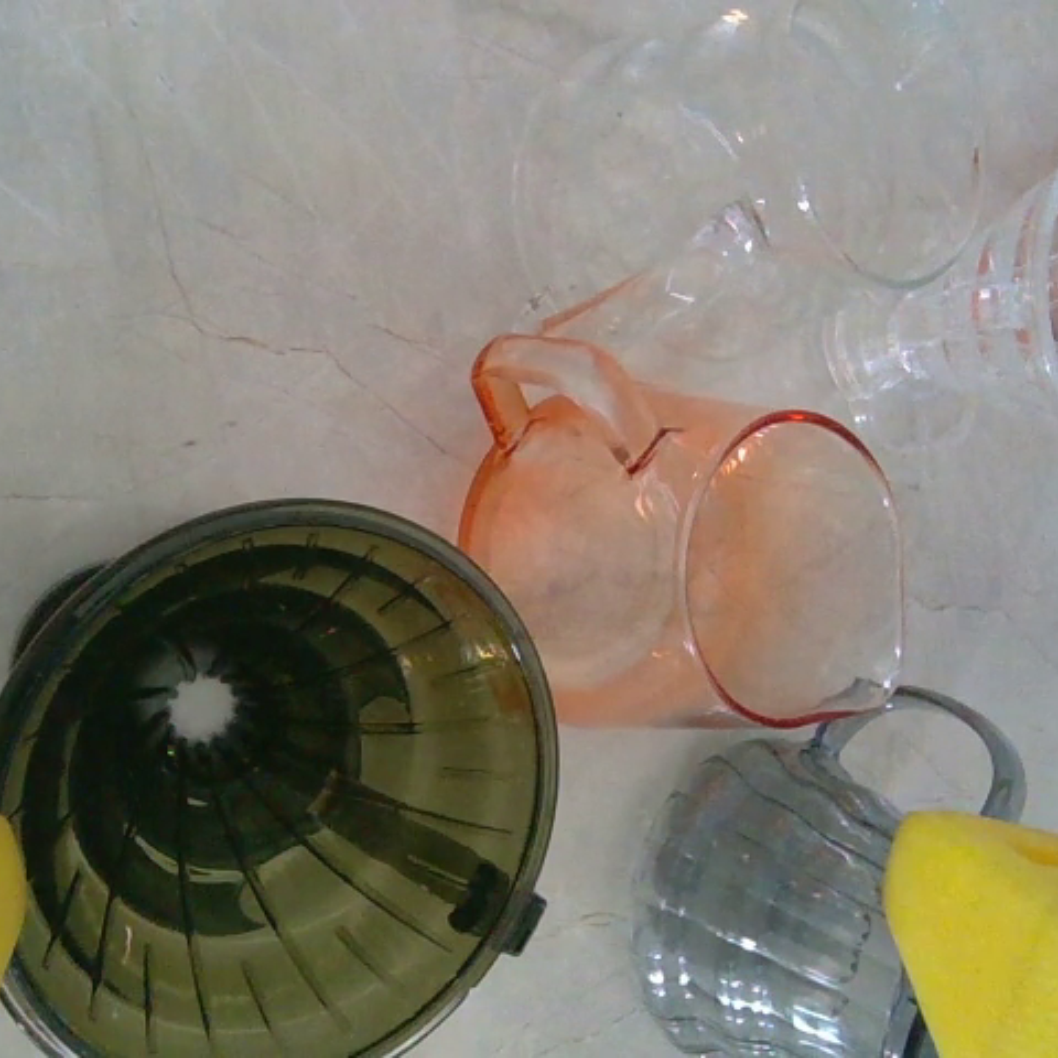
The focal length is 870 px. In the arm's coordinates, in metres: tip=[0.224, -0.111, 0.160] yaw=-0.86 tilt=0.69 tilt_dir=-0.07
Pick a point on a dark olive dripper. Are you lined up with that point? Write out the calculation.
Dark olive dripper: pixel (274, 772)
Where the gripper would land, going straight down: (168, 687)
Gap right in the image ≈ 0.024 m
Gap up in the image ≈ -0.022 m
Image right, in the arm's axes = (cos(yaw), sin(yaw)) = (cos(-0.86), sin(-0.86)) = (0.652, -0.758)
Image up, in the arm's axes = (-sin(yaw), cos(yaw)) = (0.758, 0.652)
Move = gap right · image right + gap up · image up = 0.024 · (0.652, -0.758) + (-0.022) · (0.758, 0.652) = (-0.001, -0.033) m
Target = tip + move = (0.224, -0.111) + (-0.001, -0.033) = (0.223, -0.144) m
Length of the move = √((-0.001)² + (-0.033)²) = 0.033 m
Lined up (within 0.02 m)? 0.033 ≥ 0.02, so no
